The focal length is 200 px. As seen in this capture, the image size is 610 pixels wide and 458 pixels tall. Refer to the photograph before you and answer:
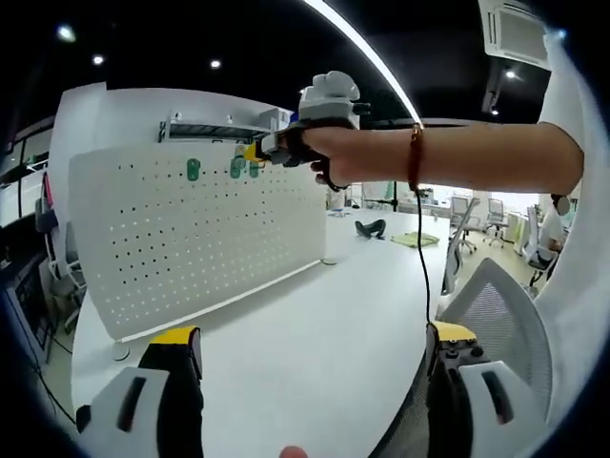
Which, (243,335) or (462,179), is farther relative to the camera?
(243,335)

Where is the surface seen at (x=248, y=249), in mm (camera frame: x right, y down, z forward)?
(-152, 39, 477)

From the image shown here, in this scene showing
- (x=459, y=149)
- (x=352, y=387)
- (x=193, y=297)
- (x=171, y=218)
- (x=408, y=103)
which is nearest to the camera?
(x=459, y=149)

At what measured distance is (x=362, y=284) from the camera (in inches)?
21.41

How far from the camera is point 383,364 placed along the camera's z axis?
26.7 centimetres

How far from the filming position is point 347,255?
0.781 m

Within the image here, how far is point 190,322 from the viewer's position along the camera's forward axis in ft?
1.172

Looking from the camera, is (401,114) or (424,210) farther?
(401,114)

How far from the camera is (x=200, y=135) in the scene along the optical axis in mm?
2215

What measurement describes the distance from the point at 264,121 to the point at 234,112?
53.4 cm

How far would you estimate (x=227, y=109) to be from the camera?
8.348ft

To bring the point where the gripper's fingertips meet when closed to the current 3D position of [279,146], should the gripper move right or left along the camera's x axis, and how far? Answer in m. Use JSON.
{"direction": "left", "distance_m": 0.037}

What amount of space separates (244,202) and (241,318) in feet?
0.856

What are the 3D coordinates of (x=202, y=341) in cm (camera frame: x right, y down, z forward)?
(-20.7, 20.6, 30.8)

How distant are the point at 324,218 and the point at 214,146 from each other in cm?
44.3

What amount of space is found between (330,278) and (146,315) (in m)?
0.503

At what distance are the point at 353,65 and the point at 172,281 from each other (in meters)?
3.498

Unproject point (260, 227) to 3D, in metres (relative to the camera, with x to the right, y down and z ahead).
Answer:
(-0.125, -0.016, 0.498)

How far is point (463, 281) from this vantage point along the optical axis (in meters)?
1.788

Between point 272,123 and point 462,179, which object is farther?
point 272,123

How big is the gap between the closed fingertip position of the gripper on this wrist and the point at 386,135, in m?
0.166

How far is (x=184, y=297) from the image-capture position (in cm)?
35.7

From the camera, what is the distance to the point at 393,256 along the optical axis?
75.9 cm

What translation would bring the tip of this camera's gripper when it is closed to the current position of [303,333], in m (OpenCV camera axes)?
(-0.010, 0.143, 0.233)

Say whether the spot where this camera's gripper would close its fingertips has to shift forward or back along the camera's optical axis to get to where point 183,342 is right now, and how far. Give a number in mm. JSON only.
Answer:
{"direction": "back", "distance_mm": 48}

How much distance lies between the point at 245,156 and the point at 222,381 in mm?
360

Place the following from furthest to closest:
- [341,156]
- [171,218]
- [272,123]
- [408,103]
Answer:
[408,103] → [272,123] → [171,218] → [341,156]
